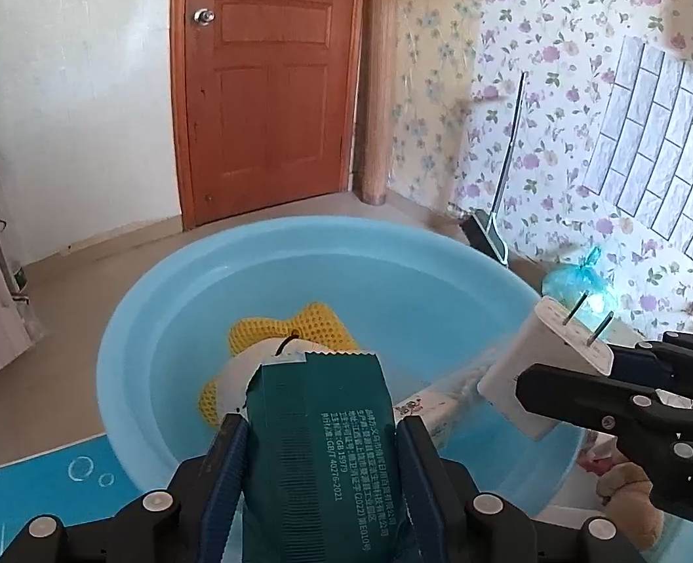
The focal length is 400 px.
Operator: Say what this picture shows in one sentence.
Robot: Black gripper fingers hold a dark green packet over a light blue basin with a few items in it, while another gripper holds a white plug adapter, in a room with a wooden door and floral wallpaper.
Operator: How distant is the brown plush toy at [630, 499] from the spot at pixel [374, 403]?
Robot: roughly 19 cm
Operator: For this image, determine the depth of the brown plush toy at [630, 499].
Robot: The camera is 16 cm from the brown plush toy at [630, 499].
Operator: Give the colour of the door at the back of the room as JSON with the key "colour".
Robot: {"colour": "reddish-brown"}
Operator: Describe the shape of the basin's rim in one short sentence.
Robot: The basin's rim is round.
